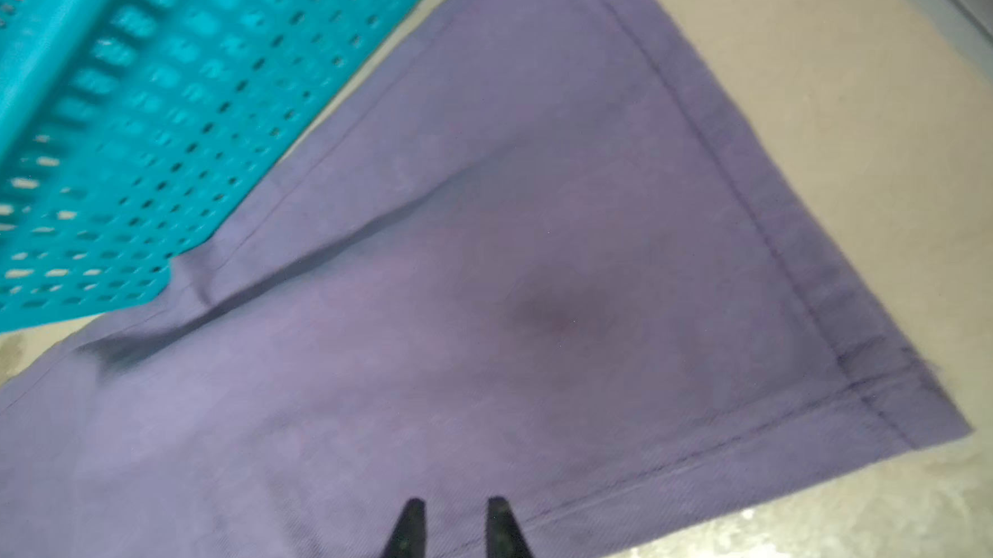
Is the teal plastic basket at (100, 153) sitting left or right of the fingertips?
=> left
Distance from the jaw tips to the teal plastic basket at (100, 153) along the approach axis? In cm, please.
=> 7.1
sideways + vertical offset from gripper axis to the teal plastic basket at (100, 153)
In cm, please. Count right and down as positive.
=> (-12.1, -7.5)
